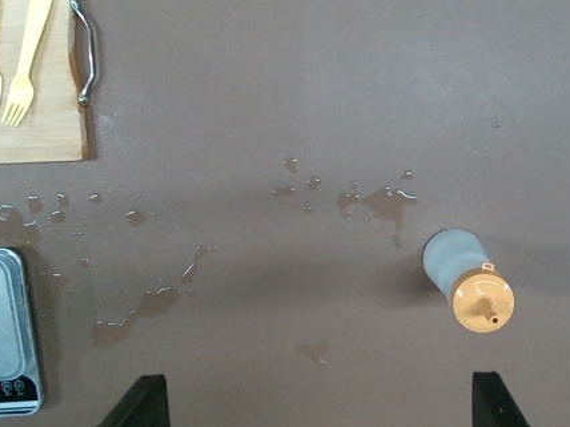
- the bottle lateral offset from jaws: 11 cm to the right
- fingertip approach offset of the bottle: 32 cm
